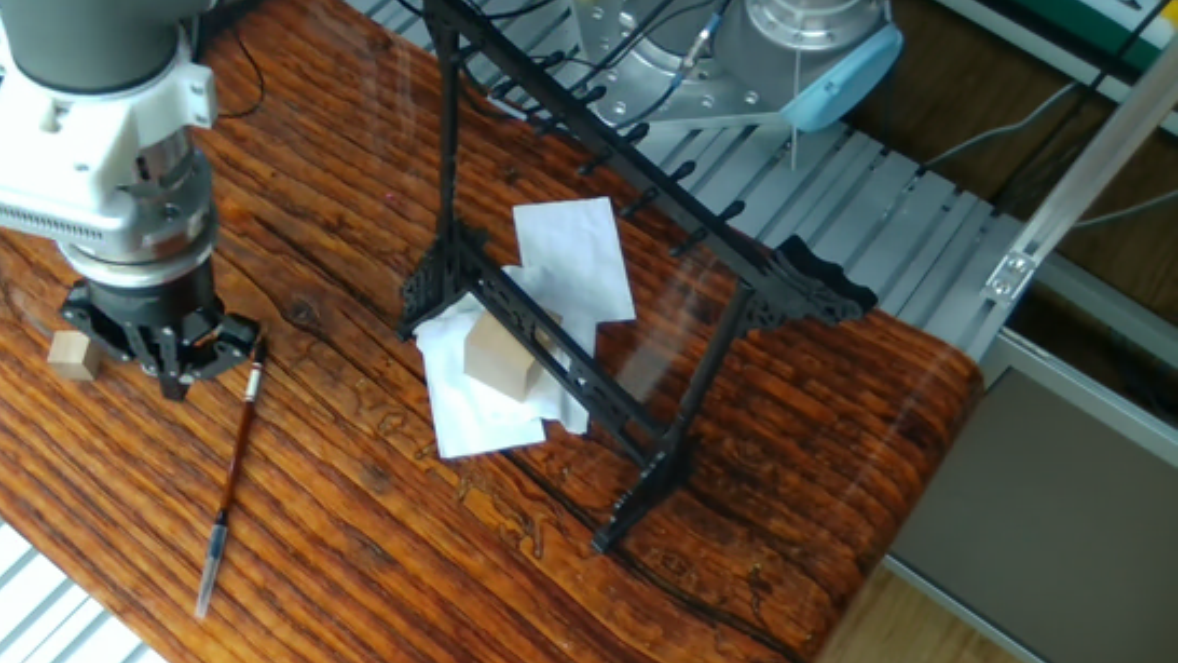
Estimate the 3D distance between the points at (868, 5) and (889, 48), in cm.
6.9
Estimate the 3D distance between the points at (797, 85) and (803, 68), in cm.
1.9
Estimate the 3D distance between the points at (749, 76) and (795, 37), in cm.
8.5
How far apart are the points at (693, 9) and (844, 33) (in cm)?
15.7
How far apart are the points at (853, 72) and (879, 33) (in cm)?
3.9
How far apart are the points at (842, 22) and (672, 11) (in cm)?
18.9
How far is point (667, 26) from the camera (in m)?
0.972
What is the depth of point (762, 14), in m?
0.841
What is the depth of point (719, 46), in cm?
92.2
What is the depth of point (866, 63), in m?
0.851
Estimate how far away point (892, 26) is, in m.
0.853
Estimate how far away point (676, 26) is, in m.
0.964
